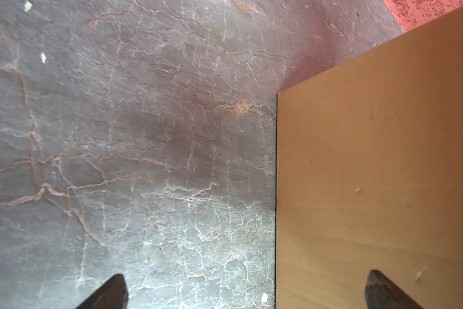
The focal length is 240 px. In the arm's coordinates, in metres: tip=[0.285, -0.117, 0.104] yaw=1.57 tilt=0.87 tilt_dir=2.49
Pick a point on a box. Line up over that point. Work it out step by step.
Box: pixel (435, 140)
Spot straight below the gripper: (164, 248)
Error right in the picture: about 0.103 m
Error up in the picture: about 0.062 m
Picture right, in the arm's axes = (cos(yaw), sin(yaw)) = (cos(1.57), sin(1.57)) = (0.001, 1.000)
Picture up, in the arm's axes = (-sin(yaw), cos(yaw)) = (-1.000, 0.001)
Move = error right * picture right + error up * picture up = 0.103 * (0.001, 1.000) + 0.062 * (-1.000, 0.001) = (-0.062, 0.103) m
New position = tip + move = (0.285, -0.117) + (-0.062, 0.103) = (0.223, -0.014) m
Length of the move = sqrt((-0.062)^2 + 0.103^2) = 0.120 m
Lined up before moving (within 0.02 m)? 0.120 >= 0.02, so no
